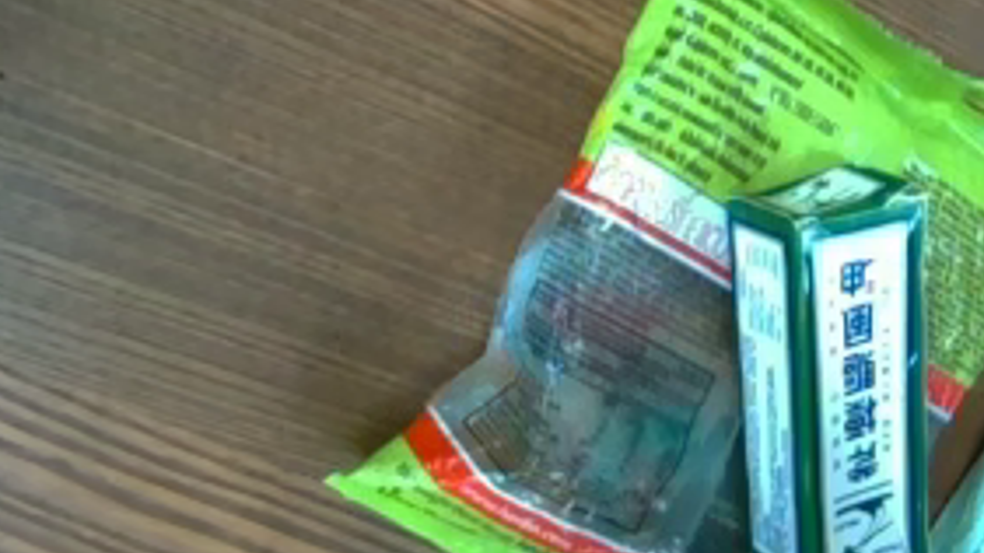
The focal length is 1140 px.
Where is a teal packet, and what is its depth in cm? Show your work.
Position in the image: (828, 239)
Endpoints: (744, 391), (922, 380)
Span in pixels = √((922 − 744)² + (391 − 380)²) = 178 px
Real span ≈ 3.9 cm
Distance = focal length × real span ÷ span in pixels = 1140 × 3.9 ÷ 178 = 25.0 cm
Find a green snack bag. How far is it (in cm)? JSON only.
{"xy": [565, 470], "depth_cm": 25.3}
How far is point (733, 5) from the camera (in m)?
0.252
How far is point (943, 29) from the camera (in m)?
0.289
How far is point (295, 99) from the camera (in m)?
0.260
